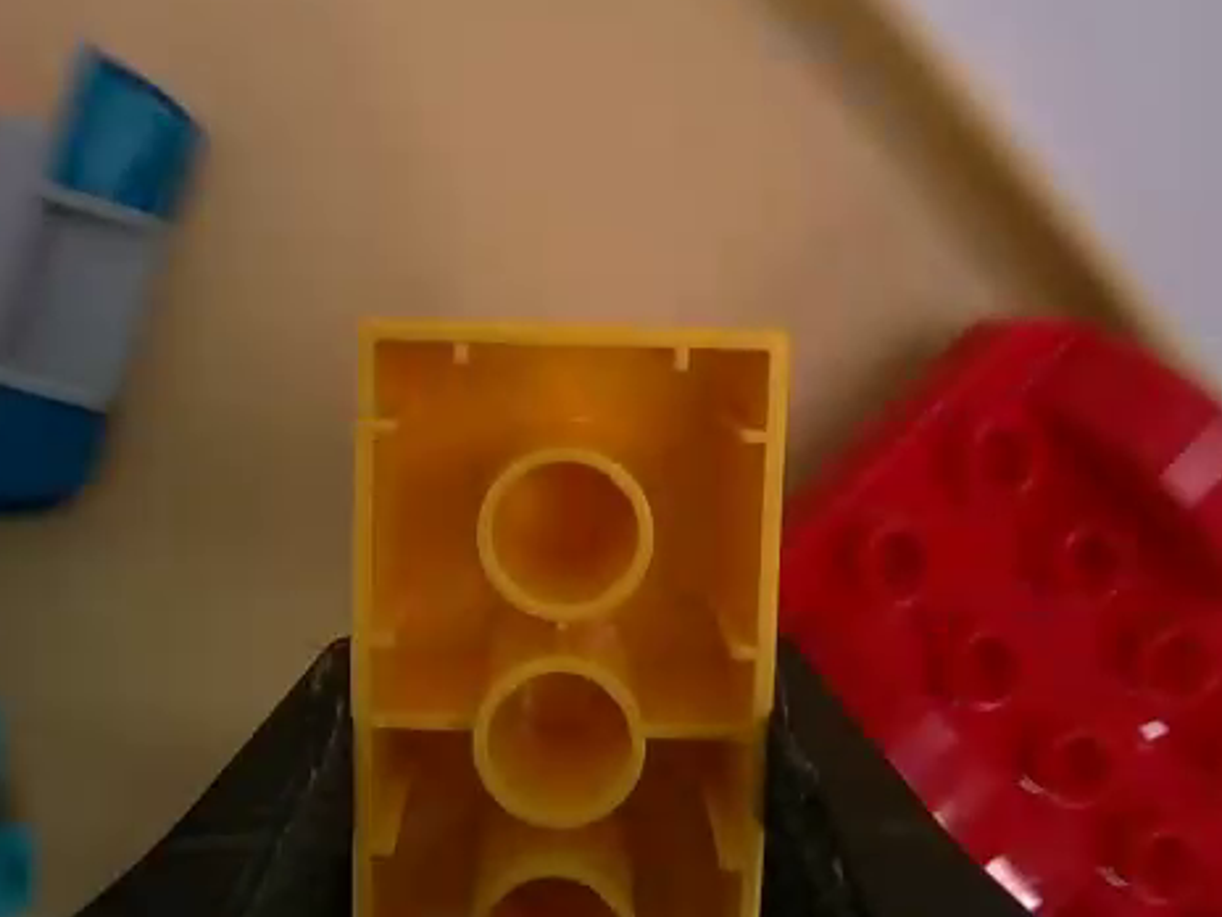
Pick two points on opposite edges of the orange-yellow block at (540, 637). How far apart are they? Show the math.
Real span ≈ 3.1 cm
Endpoints: (356, 635), (772, 641)
Apparent span = √((772 − 356)² + (641 − 635)²) = 416 px
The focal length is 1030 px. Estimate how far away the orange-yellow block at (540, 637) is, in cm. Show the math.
Distance from the camera = focal length × real span / apparent span = 1030 × 3.1 / 416 = 7.7 cm
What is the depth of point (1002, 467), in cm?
11.7
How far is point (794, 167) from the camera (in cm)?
13.0
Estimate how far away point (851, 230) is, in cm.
13.1
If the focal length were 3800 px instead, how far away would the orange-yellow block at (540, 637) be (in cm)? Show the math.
Distance from the camera = focal length × real span / apparent span = 3800 × 3.1 / 416 = 28.3 cm
